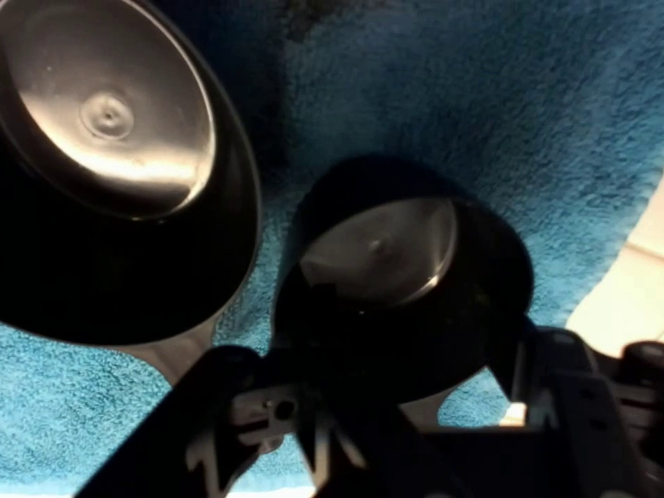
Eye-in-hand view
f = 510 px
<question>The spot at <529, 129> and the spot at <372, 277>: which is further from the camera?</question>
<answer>The spot at <372, 277> lies farther out.</answer>
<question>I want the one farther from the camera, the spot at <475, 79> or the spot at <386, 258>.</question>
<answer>The spot at <386, 258>.</answer>
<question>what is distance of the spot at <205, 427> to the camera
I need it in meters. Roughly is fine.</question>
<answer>Looks like 0.09 m.</answer>
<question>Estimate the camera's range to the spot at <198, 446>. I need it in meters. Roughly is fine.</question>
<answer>Around 0.09 m.</answer>
